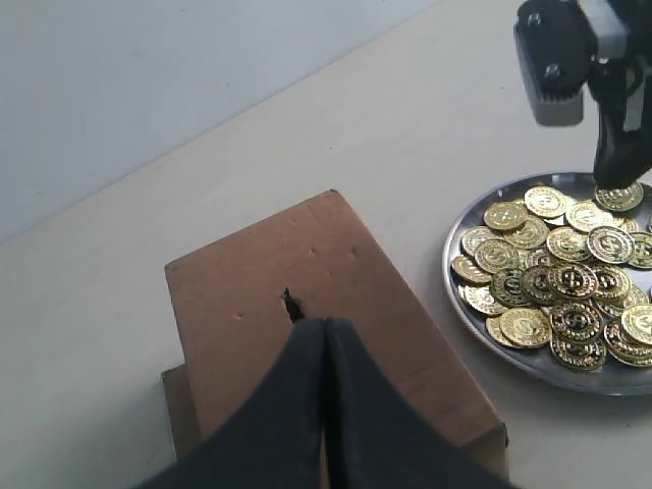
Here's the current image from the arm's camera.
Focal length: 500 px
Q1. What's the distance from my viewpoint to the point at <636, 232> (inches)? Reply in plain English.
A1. The depth of the point at <636, 232> is 16 in.

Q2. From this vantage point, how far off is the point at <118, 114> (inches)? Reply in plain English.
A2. The photo places the point at <118, 114> at a depth of 23 in.

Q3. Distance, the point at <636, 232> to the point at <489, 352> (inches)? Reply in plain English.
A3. The straight-line distance between the point at <636, 232> and the point at <489, 352> is 6 in.

